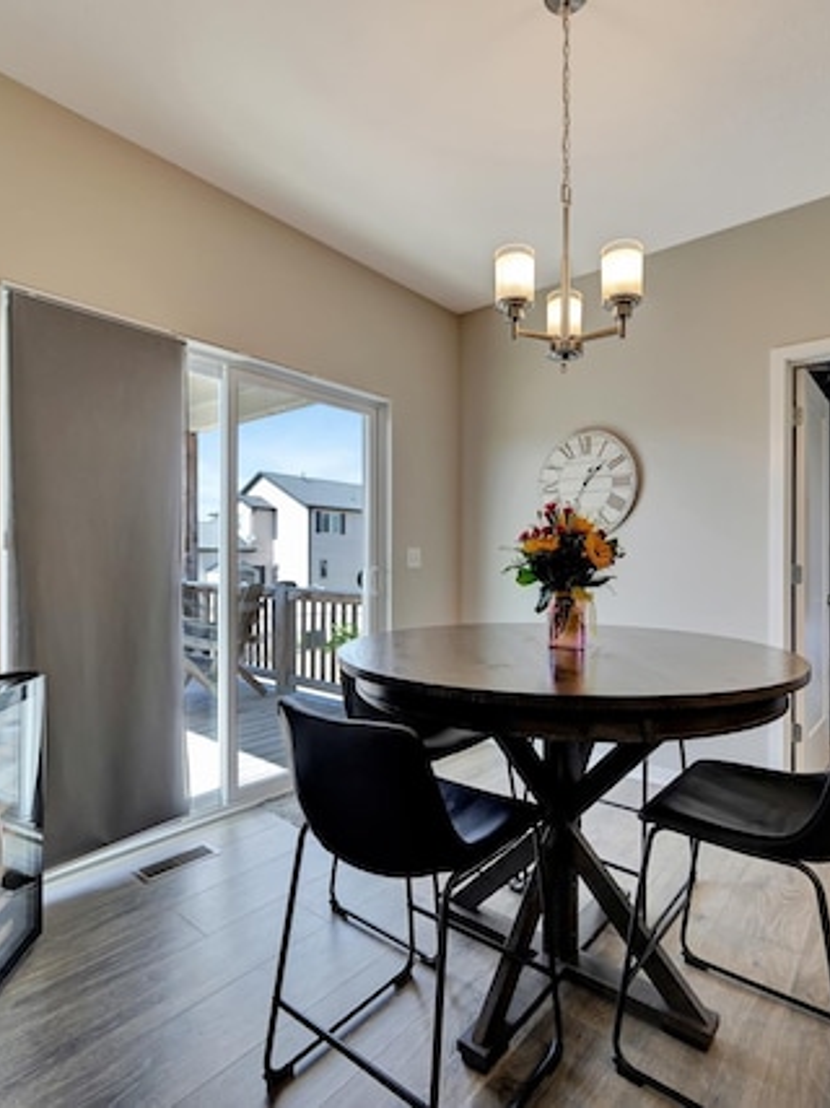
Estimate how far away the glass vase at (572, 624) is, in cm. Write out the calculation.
Edges: (571, 590), (571, 652)
True size ~ 18.0 cm
Size in the image = 652 - 590 = 62 px
Focal length ~ 630 px
Distance from the camera = focal length * true size / size in the image = 630 * 18.0 / 62 = 182.9 cm
